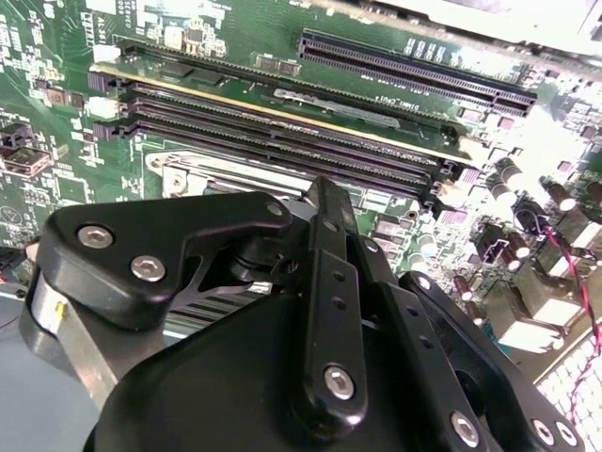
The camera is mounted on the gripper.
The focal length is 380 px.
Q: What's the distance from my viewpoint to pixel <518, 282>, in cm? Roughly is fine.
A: Maybe 19 cm.
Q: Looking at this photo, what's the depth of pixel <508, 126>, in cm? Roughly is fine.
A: 15 cm, roughly.
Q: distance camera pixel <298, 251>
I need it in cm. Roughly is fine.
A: Looks like 11 cm.
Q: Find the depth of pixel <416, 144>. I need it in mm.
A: Depth: 128 mm.
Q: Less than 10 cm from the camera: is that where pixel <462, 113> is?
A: No.
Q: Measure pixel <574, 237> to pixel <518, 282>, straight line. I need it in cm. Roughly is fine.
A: Somewhere around 4 cm.
